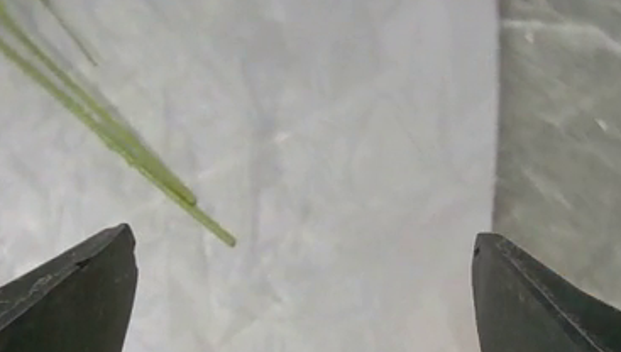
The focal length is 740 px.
What's the range from the camera to the point at [584, 65] in cm? Roughly is fine.
Answer: about 49 centimetres
For this image, determine the depth of the point at [131, 271]. Answer in cm. Roughly is fine.
Answer: about 16 centimetres
Can you measure the point at [36, 285] to the point at [549, 97] in cm? Roughly is fine.
Answer: about 44 centimetres
In terms of distance to the camera, which is greater: the point at [38, 244] or the point at [36, 285]?
Answer: the point at [38, 244]
Estimate the distance between the camera and the point at [445, 190]. Answer in cm. Roughly is fine.
Answer: about 49 centimetres
